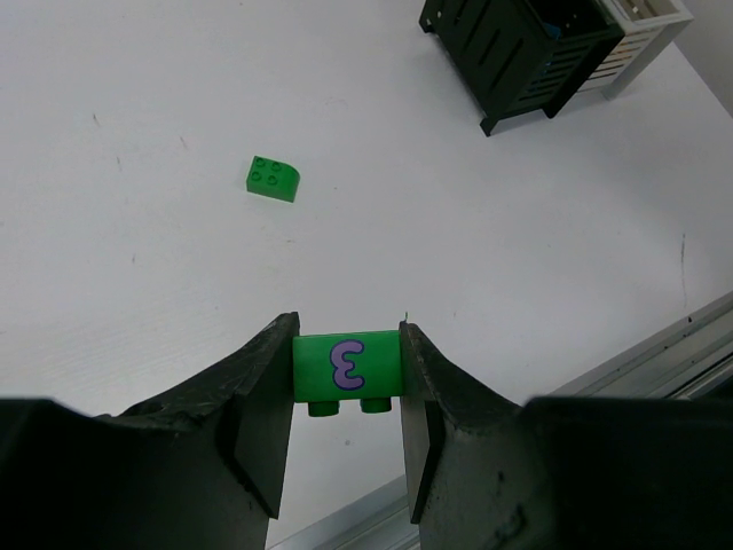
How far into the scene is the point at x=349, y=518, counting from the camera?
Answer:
roughly 6.8 cm
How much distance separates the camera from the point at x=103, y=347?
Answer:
roughly 37.4 cm
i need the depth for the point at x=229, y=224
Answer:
roughly 43.4 cm
